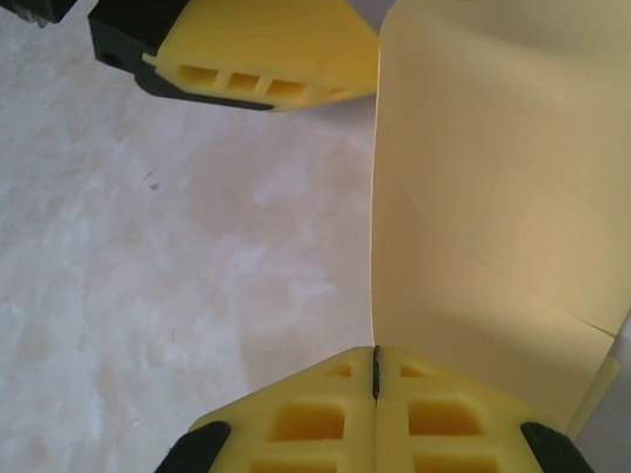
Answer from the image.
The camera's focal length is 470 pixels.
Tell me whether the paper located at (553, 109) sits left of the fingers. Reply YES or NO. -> NO
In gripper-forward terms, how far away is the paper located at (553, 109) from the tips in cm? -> 6.2
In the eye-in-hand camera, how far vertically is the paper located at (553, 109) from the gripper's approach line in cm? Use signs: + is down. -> -3.7
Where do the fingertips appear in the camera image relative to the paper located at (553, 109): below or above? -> below
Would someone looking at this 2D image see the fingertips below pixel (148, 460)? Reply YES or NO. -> NO
